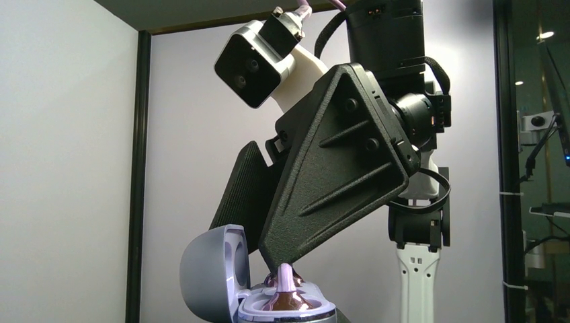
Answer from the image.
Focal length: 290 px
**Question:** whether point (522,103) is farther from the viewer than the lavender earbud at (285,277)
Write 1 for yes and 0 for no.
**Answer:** 1

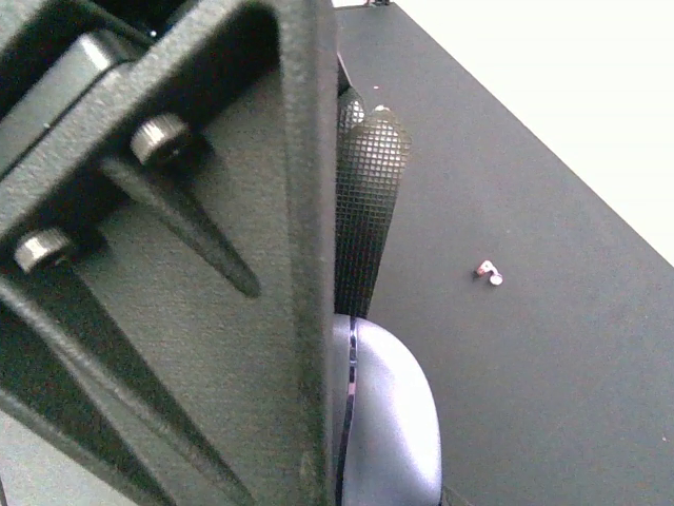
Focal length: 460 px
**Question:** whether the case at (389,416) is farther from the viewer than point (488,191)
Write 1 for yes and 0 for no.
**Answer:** 0

